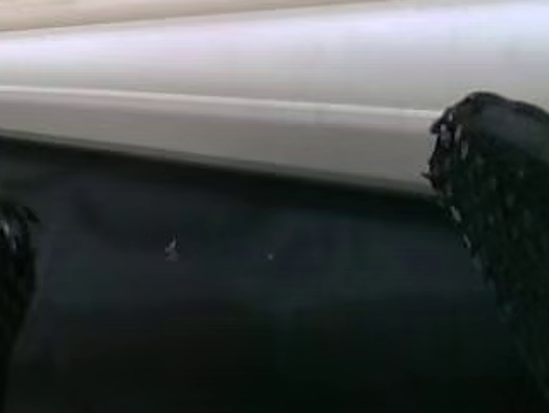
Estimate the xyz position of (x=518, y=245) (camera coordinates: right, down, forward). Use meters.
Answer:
(0.028, 0.004, 0.086)

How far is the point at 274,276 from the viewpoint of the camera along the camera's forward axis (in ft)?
0.831

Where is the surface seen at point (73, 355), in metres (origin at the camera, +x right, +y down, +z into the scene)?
(-0.080, 0.059, 0.272)

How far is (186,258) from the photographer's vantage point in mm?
267

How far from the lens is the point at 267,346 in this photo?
0.812ft

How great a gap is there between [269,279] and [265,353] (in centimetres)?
2.6

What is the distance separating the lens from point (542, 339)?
83mm

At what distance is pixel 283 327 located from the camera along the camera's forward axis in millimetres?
247

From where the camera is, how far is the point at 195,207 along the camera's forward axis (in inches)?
10.70

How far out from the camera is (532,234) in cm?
8.2

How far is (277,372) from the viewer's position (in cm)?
24.8

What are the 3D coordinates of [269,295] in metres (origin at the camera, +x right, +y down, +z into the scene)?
(-0.002, 0.031, 0.252)

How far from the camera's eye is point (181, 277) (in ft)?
0.871
